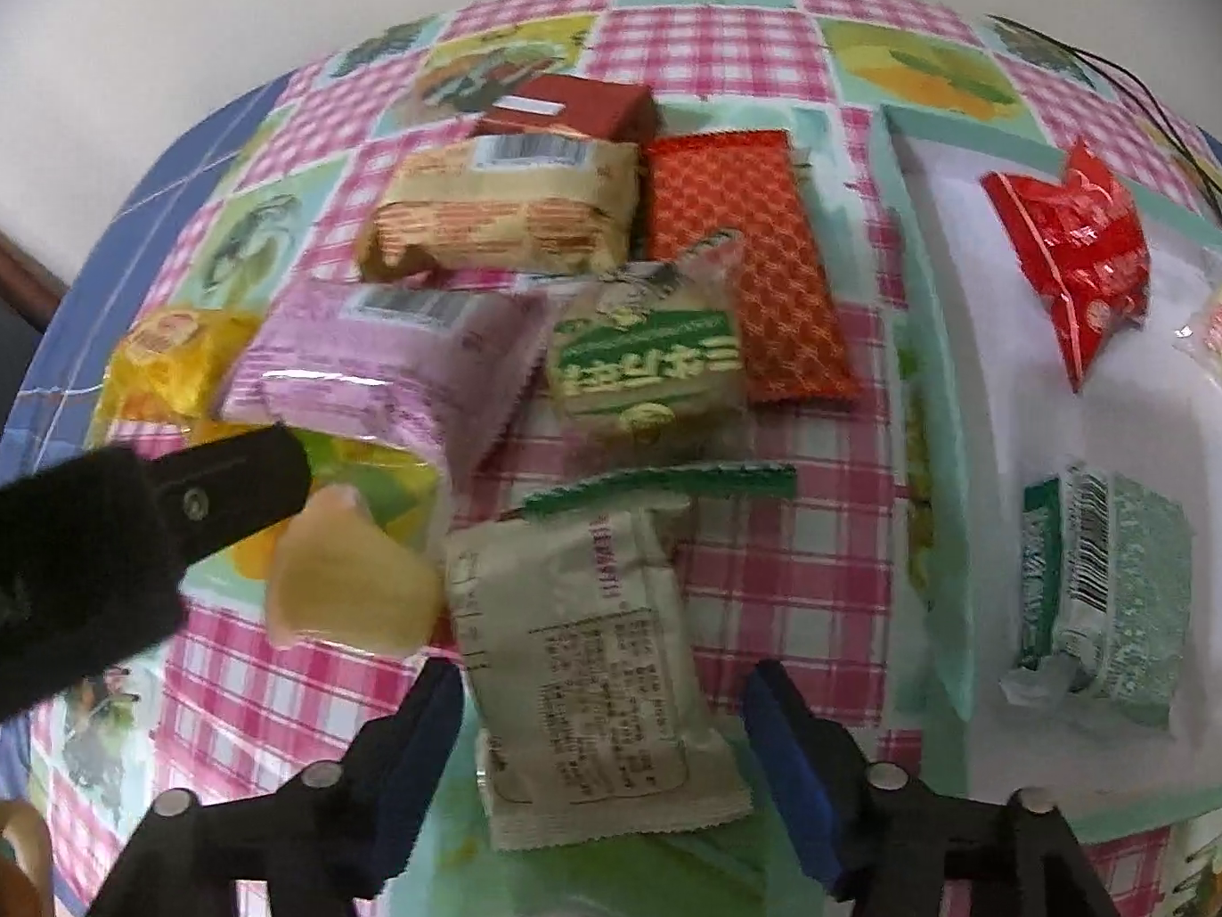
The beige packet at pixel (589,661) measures 4.8 cm across.
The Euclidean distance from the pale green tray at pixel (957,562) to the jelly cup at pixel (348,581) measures 13.7 cm.
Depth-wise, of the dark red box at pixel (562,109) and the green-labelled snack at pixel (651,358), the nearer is the green-labelled snack.
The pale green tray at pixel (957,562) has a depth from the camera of 10.1 cm.
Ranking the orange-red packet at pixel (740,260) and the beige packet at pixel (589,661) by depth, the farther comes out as the orange-red packet.
